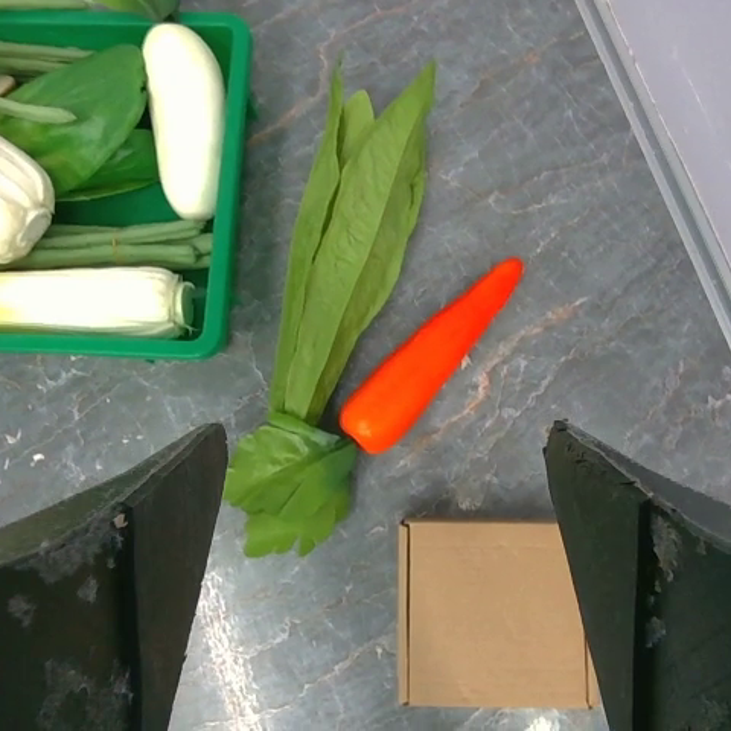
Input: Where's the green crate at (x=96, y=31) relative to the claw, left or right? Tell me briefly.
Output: Should be left.
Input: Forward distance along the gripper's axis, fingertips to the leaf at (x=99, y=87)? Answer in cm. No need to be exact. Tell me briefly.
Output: 31 centimeters in the pointing direction.
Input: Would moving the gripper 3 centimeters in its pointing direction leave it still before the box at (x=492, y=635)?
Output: No
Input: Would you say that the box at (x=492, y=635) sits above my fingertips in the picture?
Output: No.
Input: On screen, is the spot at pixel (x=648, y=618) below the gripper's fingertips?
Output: Yes.
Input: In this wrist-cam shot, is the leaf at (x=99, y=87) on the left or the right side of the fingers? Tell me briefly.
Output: Hmm, left.
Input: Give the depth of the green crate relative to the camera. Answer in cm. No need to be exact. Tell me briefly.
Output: Approximately 42 centimeters.
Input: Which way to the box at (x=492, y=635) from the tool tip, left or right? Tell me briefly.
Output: Going by the photo, right.
